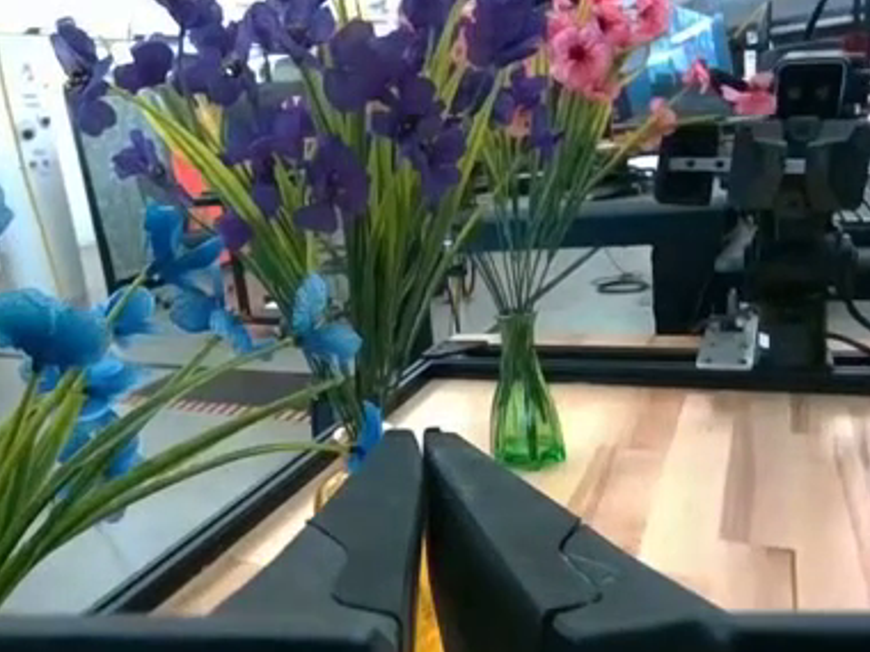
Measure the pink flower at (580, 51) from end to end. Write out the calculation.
Actual span ≈ 3.9 cm
Edge pixels: (580, 28), (580, 92)
Apparent span = 92 − 28 = 64 px
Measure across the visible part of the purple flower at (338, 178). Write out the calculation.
Actual span ≈ 2.9 cm
Edge pixels: (324, 233), (347, 149)
Apparent span = √((347 − 324)² + (233 − 149)²) = 87 px
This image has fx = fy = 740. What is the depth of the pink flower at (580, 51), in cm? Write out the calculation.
Depth = focal length × actual span ÷ apparent span = 740 × 3.9 ÷ 64 = 45.1 cm
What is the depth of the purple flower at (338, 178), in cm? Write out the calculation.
Depth = focal length × actual span ÷ apparent span = 740 × 2.9 ÷ 87 = 24.7 cm
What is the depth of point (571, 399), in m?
0.731
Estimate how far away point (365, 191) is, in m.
0.254
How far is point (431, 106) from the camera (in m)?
0.256
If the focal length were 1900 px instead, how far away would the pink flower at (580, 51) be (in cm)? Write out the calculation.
Depth = focal length × actual span ÷ apparent span = 1900 × 3.9 ÷ 64 = 115.8 cm
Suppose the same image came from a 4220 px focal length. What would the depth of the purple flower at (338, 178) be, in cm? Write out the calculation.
Depth = focal length × actual span ÷ apparent span = 4220 × 2.9 ÷ 87 = 140.7 cm
